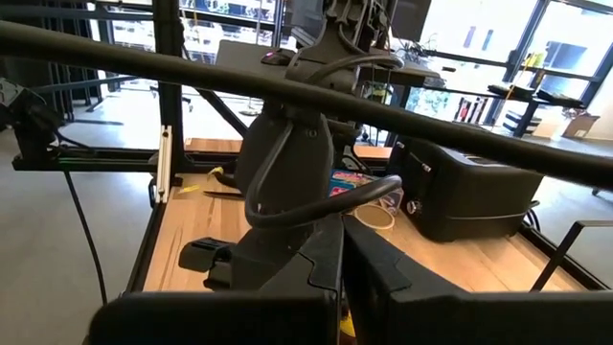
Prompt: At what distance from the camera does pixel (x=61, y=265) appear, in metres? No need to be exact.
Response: about 1.44 metres

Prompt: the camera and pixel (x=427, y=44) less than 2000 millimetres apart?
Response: no

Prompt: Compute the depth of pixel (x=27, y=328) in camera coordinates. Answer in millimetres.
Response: about 1178 millimetres

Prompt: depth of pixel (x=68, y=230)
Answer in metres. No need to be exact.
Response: about 1.64 metres

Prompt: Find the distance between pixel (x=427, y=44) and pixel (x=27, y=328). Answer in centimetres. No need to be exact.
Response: about 425 centimetres

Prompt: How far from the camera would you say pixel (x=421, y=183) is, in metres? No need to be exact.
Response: about 0.61 metres

